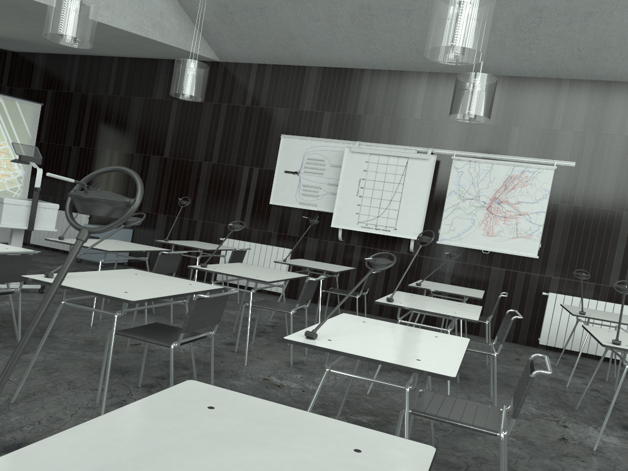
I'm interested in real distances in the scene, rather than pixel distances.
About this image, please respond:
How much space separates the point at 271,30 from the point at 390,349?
5778 mm

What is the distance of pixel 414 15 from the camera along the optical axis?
242 inches

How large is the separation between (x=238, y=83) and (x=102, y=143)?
99.1 inches

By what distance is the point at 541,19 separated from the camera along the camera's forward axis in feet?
18.8

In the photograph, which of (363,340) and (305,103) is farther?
(305,103)

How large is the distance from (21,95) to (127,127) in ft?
7.51

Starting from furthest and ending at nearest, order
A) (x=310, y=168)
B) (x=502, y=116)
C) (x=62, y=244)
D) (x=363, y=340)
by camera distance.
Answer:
(x=62, y=244), (x=310, y=168), (x=502, y=116), (x=363, y=340)

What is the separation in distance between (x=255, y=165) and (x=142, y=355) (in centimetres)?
433

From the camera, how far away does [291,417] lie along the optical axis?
1.38 m

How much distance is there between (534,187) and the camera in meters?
6.46

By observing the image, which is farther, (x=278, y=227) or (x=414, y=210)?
(x=278, y=227)

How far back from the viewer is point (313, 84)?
25.0 feet

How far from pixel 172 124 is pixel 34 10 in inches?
117

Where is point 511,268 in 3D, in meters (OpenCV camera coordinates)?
(2.42, 0.40, 6.66)

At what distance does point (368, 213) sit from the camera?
7.02 metres

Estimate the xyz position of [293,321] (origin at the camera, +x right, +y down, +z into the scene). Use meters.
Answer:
(-0.23, 0.95, 6.03)

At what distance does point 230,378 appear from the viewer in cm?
370

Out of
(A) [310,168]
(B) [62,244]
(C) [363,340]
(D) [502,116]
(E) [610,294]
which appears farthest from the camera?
(B) [62,244]

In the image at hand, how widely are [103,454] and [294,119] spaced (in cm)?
693

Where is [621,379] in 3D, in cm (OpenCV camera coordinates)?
(191, 90, 337)

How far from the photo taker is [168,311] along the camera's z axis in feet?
18.3

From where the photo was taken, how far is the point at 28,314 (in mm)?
4600

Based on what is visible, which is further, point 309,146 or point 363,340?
point 309,146
